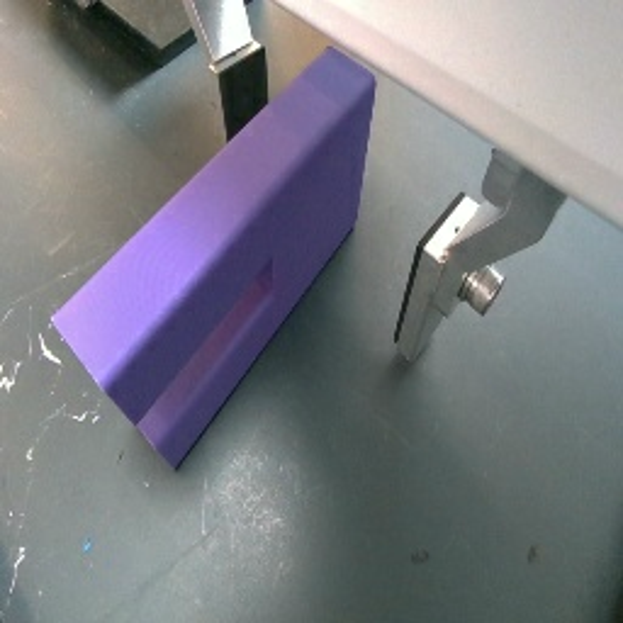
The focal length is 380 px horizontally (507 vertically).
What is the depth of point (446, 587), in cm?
10.8
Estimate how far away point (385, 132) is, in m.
0.182
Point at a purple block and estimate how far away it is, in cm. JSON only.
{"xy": [181, 315], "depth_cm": 8.7}
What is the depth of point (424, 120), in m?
0.186
